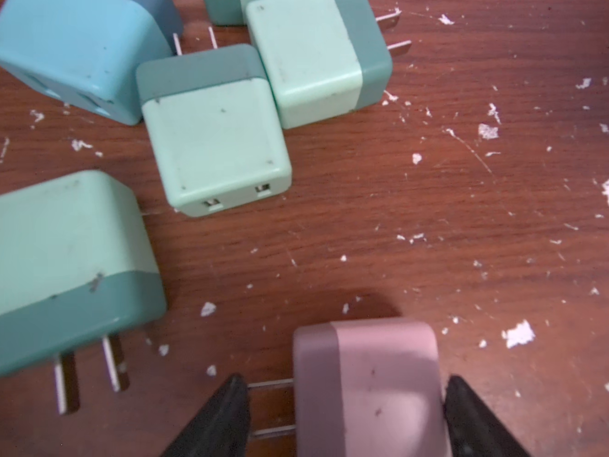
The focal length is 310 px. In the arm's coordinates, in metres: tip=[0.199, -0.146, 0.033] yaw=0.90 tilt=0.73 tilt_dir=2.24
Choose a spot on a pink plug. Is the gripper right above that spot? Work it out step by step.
Pink plug: pixel (371, 373)
Going straight down, the gripper lands at: (341, 381)
Offset right in the image ≈ 0.005 m
Offset up in the image ≈ 0.004 m
Image right, in the arm's axes = (cos(yaw), sin(yaw)) = (cos(0.90), sin(0.90)) = (0.622, 0.783)
Image up, in the arm's axes = (-sin(yaw), cos(yaw)) = (-0.783, 0.622)
Move = offset right · image right + offset up · image up = 0.005 · (0.622, 0.783) + 0.004 · (-0.783, 0.622) = (0.000, 0.006) m
Goal = tip + move = (0.199, -0.146) + (0.000, 0.006) = (0.199, -0.140) m
Length of the move = √(0.000² + 0.006²) = 0.006 m
Lined up (within 0.02 m)? 0.006 < 0.02, so yes
